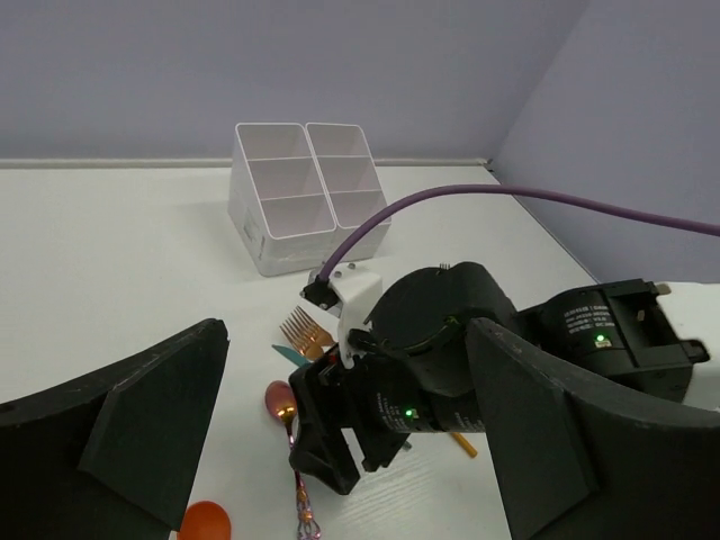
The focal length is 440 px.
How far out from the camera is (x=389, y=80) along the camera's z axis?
0.767 meters

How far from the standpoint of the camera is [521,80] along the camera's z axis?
916 mm

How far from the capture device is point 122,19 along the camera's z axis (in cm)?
52.2

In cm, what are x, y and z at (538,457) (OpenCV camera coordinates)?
(3.8, 3.9, 9.5)

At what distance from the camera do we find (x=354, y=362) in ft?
1.010

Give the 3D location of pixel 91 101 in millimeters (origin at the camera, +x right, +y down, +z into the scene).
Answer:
(-360, -231, 577)

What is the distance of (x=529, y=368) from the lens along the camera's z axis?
99mm

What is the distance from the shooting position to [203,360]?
0.128m

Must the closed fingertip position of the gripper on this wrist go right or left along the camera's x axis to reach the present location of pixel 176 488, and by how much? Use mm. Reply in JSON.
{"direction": "left", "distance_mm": 41}

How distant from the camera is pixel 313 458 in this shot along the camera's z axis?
34.9 centimetres

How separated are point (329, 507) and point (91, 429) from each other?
0.379 m

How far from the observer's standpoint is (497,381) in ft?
0.396

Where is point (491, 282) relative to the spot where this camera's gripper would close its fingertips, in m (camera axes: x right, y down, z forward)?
(0.076, -0.013, 0.093)

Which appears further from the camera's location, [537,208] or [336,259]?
[537,208]

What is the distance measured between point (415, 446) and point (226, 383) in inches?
8.40

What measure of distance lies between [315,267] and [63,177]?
0.352m

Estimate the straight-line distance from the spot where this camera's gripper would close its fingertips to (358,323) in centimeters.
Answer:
16.9

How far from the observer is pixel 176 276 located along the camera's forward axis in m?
0.527

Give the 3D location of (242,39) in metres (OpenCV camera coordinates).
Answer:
(-0.167, -0.326, 0.602)

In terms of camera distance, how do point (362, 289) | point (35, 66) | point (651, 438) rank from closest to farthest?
point (651, 438), point (362, 289), point (35, 66)

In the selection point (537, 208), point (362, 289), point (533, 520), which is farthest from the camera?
point (537, 208)

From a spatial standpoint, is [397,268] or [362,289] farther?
[397,268]

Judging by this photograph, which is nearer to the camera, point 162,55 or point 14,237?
point 14,237

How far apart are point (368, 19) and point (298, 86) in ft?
0.474

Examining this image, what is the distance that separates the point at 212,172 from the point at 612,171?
0.732 meters

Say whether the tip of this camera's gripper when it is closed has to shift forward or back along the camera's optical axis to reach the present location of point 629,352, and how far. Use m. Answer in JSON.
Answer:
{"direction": "forward", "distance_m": 0.068}

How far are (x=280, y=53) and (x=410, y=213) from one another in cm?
32.9
